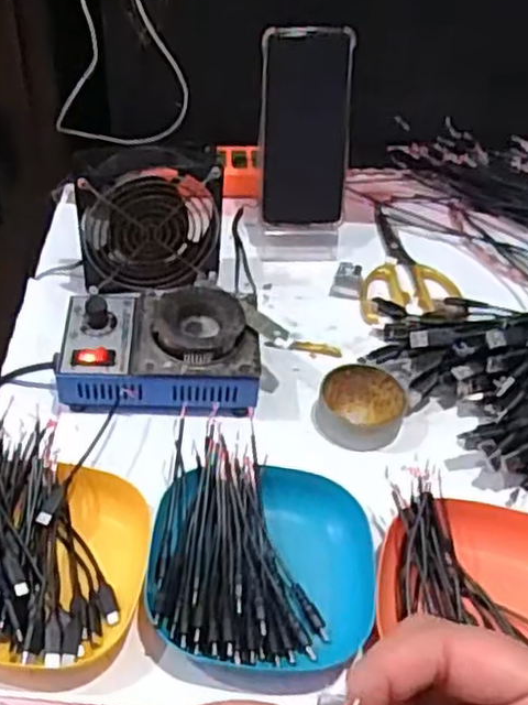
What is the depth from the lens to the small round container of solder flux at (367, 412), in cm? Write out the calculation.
Edges: (318, 405), (408, 405)
Physical span across the view ≈ 6.8 cm
Span in pixels = 408 - 318 = 90 px
Focal length ≈ 770 px
Depth = focal length * physical span / span in pixels = 770 * 6.8 / 90 = 58.2 cm
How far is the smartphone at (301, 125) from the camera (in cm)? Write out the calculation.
Edges: (309, 26), (304, 226)
Physical span across the view ≈ 17.9 cm
Span in pixels = sqrt((309 - 304)^2 + (226 - 26)^2) = 200 px
Depth = focal length * physical span / span in pixels = 770 * 17.9 / 200 = 68.9 cm
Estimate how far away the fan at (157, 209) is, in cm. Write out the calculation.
Edges: (76, 205), (221, 205)
Physical span across the view ≈ 12.3 cm
Span in pixels = 221 - 76 = 145 px
Depth = focal length * physical span / span in pixels = 770 * 12.3 / 145 = 65.3 cm
